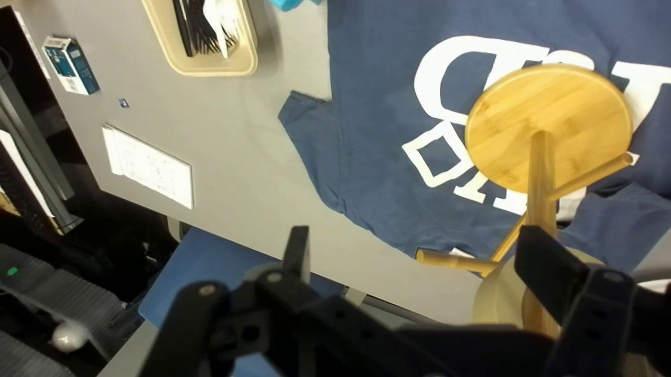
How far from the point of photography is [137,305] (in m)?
2.145

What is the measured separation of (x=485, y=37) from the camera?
403 mm

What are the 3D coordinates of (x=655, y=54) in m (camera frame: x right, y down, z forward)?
(0.294, -0.125, 0.356)

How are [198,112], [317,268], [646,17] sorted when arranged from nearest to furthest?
[646,17]
[198,112]
[317,268]

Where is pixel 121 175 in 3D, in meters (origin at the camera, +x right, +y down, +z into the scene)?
(-0.490, -0.032, 0.880)

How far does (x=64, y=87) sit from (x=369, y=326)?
852mm

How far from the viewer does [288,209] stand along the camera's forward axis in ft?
2.361

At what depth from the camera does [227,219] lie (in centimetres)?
82.3

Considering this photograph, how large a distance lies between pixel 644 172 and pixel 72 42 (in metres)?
0.851

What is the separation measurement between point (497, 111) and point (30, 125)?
3.562ft

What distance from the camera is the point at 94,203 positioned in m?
2.136

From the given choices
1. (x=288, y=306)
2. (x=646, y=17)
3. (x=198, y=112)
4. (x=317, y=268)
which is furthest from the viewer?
(x=317, y=268)

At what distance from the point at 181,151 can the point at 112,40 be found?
0.700 feet

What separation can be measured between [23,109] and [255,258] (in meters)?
0.668

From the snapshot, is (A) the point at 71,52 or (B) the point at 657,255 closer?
(B) the point at 657,255

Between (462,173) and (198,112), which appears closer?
(462,173)

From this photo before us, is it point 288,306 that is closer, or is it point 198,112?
point 288,306

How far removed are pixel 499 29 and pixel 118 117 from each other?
688mm

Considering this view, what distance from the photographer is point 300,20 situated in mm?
476

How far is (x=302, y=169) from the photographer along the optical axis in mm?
640

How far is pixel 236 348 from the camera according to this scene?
114mm

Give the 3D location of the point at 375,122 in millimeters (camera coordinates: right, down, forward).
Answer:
(52, -91, 520)

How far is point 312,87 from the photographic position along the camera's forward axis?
1.743ft
